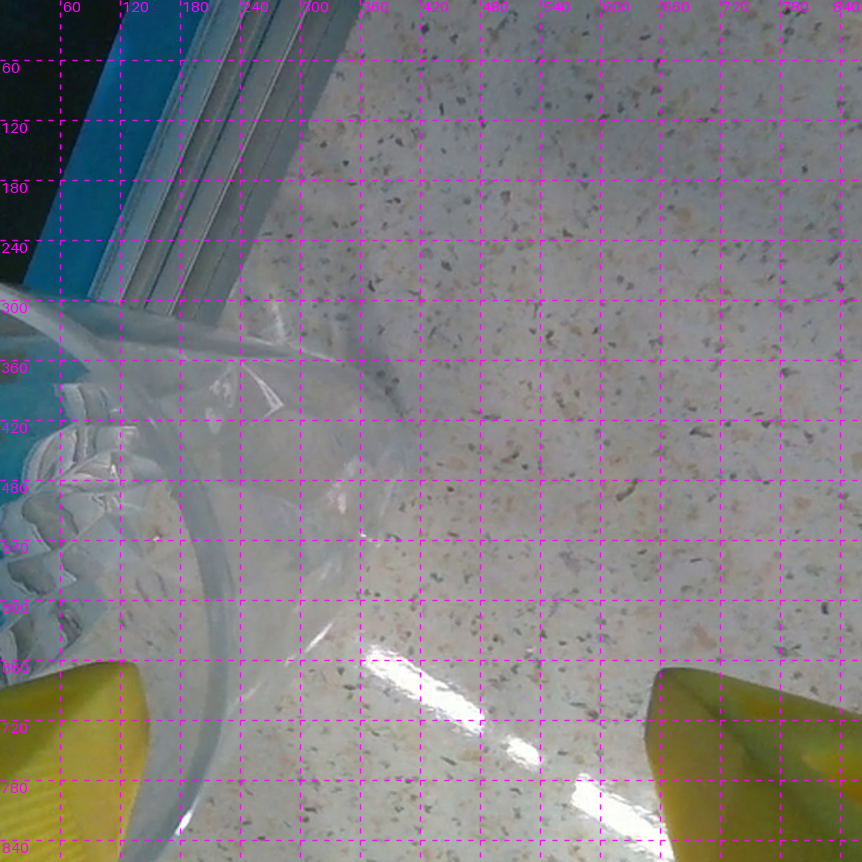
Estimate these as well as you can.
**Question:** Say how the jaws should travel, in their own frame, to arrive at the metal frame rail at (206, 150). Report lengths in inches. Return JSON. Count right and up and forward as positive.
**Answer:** {"right_in": -2.3, "up_in": 2.0, "forward_in": 6.8}

